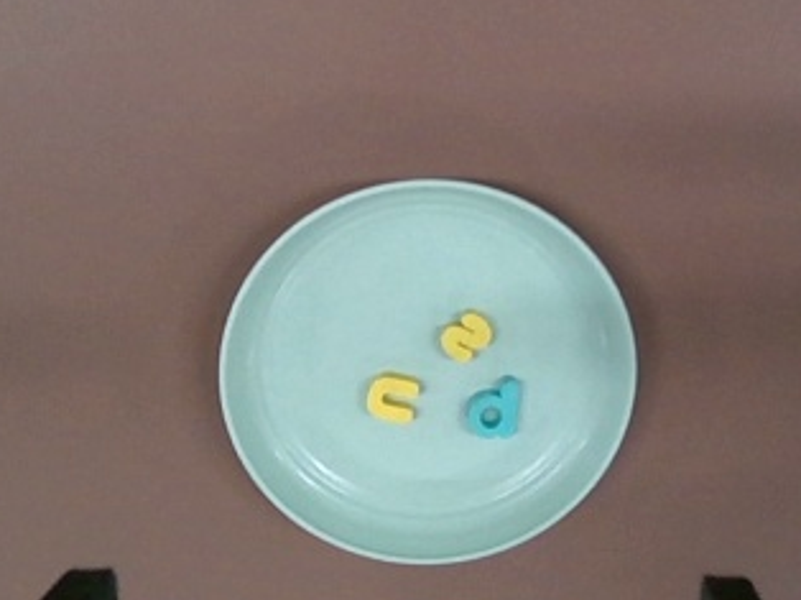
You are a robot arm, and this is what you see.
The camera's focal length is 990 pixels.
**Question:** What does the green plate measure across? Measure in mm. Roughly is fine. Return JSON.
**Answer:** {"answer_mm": 199}

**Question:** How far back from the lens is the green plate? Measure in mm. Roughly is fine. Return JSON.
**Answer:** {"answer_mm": 481}

